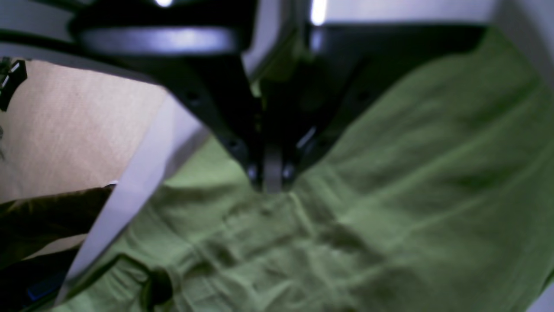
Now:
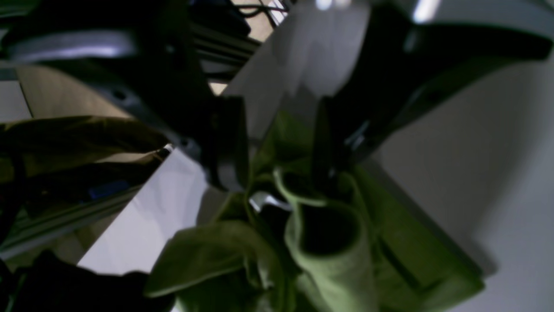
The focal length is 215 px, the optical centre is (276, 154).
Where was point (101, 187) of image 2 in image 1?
[40, 287]
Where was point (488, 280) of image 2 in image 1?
out of view
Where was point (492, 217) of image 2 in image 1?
out of view
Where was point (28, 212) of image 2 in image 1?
out of view
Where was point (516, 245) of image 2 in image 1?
out of view
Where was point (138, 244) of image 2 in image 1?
out of view
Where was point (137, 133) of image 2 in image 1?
[70, 211]
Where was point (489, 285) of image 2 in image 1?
out of view
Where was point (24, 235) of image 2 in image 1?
out of view
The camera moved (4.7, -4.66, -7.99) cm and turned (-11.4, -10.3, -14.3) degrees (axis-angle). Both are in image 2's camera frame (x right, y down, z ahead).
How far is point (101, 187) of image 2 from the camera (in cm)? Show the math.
In image 1: (40, 287)
Lens distortion: too large to triangulate
Depth by eye ≈ 87.3 cm
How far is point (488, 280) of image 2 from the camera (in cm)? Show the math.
In image 1: out of view, so can't triangulate
Depth by eye ≈ 13.7 cm
